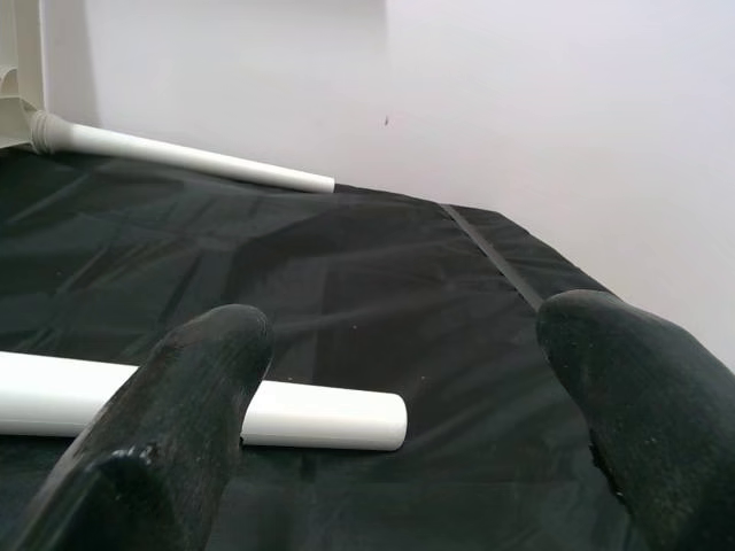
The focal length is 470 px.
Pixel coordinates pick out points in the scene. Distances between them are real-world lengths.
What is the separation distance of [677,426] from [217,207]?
482mm

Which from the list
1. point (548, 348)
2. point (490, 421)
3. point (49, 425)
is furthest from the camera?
point (490, 421)

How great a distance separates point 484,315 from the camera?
1.260ft

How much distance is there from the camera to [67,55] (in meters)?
0.641

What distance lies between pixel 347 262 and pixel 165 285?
168 millimetres

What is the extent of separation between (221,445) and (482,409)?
21.3cm

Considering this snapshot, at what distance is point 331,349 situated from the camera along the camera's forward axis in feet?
0.927

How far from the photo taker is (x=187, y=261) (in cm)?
36.0

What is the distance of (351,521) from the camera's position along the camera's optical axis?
6.75 inches

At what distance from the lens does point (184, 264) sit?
35.2cm

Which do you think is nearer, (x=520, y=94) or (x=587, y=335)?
(x=587, y=335)

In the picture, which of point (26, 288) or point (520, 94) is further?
point (520, 94)

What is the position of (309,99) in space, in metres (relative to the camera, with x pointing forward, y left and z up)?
(0.683, 0.083, 0.244)

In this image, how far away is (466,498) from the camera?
19.2 centimetres

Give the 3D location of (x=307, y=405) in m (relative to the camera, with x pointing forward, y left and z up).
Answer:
(0.206, 0.026, -0.062)

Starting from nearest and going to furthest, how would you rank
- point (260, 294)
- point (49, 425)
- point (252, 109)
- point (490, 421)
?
point (49, 425) → point (490, 421) → point (260, 294) → point (252, 109)

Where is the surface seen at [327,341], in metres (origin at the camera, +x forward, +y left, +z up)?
(0.291, 0.024, -0.047)

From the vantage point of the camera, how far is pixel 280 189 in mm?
634

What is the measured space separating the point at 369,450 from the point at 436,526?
0.147 feet

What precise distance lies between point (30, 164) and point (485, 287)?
1.689 feet

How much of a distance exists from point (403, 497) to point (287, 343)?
0.120 meters

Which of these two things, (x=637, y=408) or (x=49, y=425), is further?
(x=49, y=425)

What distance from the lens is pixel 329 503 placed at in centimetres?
17.7
